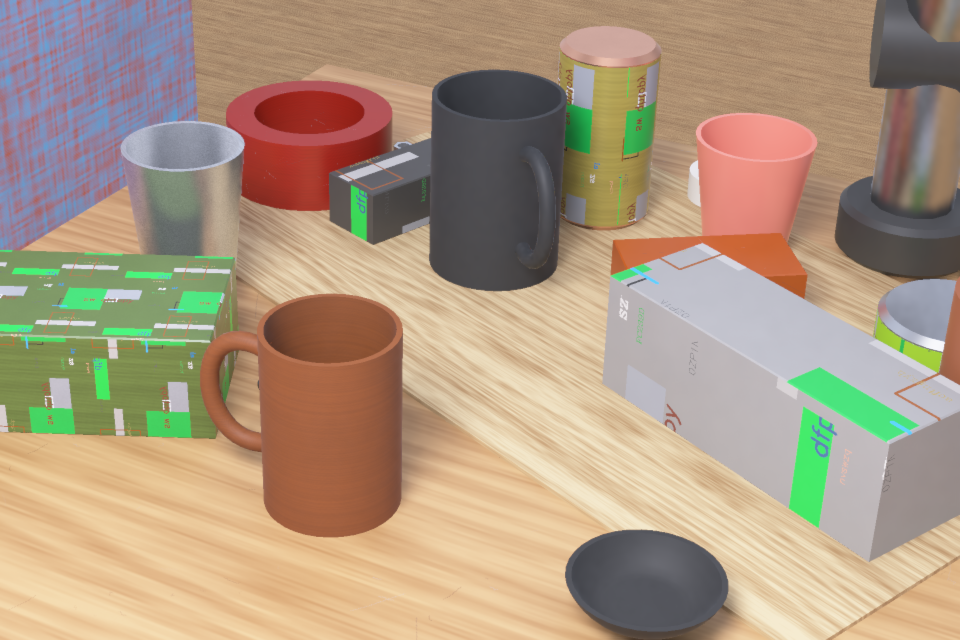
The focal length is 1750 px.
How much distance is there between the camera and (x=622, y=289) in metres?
0.957

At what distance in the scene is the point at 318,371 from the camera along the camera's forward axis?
82.2 centimetres

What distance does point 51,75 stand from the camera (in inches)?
52.30

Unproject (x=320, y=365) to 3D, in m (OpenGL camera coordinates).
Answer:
(-0.075, -0.021, -0.821)

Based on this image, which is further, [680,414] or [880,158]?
[880,158]

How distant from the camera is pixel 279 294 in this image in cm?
107.8

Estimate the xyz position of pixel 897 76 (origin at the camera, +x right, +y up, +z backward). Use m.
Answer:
(0.255, 0.149, -1.068)

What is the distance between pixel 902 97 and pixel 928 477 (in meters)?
0.315

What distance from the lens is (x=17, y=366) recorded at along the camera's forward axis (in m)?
0.921

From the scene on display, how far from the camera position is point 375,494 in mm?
868

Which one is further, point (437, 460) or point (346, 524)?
point (437, 460)

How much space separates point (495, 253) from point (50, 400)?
29.1 cm

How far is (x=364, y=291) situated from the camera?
108.5 cm

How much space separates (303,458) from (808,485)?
253 mm

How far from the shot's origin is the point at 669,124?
11.086 ft

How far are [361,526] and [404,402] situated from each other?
123 millimetres

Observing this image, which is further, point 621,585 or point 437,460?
point 437,460
